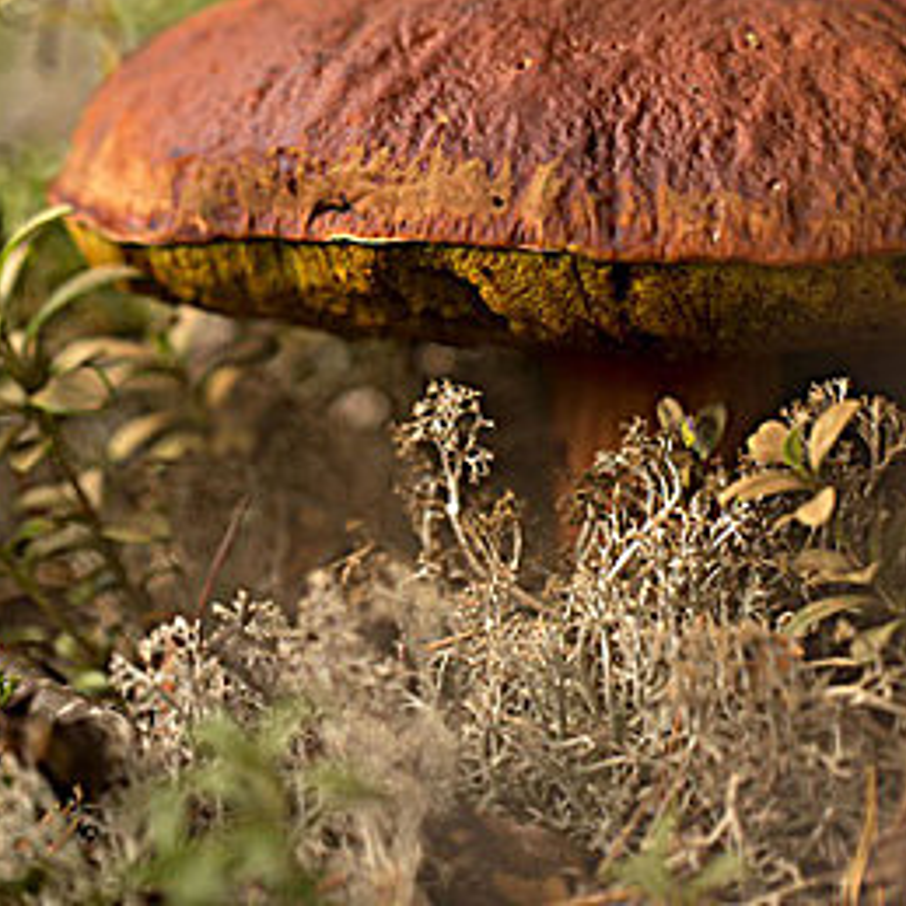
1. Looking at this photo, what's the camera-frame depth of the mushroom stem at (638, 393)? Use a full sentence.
The mushroom stem at (638, 393) has a depth from the camera of 24 centimetres.
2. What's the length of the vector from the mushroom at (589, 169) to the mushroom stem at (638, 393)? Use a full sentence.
The distance of the mushroom at (589, 169) from the mushroom stem at (638, 393) is about 4 centimetres.
